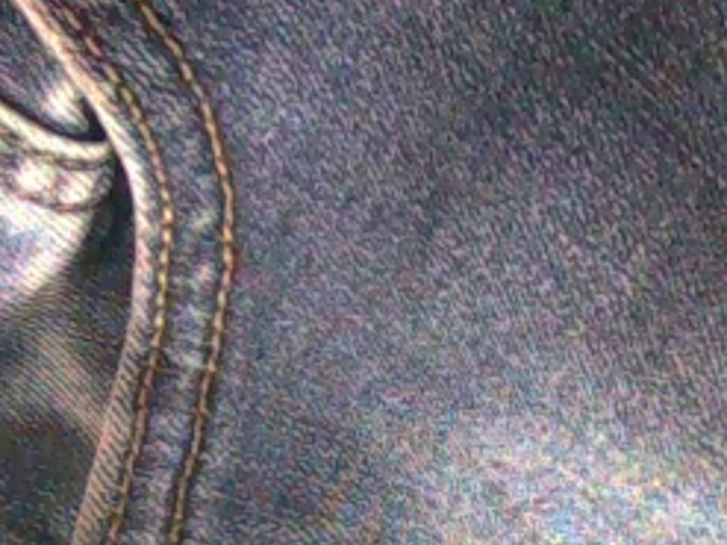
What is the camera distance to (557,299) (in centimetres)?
12.7

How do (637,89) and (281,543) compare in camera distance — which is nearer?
(637,89)

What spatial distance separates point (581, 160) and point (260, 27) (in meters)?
0.043

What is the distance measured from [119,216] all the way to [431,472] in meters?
0.055

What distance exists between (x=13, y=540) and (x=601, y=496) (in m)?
0.089

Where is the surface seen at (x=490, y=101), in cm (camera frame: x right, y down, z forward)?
(1.6, -2.1, 12.1)

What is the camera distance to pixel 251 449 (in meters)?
0.140

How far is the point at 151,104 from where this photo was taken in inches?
4.96

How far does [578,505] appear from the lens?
142 mm

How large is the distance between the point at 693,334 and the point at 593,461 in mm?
25

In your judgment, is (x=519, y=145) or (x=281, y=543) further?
(x=281, y=543)

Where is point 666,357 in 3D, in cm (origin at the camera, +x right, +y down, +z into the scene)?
(4.3, 1.2, 13.1)

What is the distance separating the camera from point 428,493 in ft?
0.462

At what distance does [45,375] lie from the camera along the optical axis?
0.482 ft

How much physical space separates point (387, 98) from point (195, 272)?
0.111 feet

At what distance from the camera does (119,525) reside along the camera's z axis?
0.142 metres

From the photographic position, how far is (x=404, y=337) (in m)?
0.134

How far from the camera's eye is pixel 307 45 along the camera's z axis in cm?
12.4

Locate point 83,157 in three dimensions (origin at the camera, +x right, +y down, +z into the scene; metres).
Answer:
(-0.034, -0.014, 0.128)

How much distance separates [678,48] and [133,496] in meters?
0.095
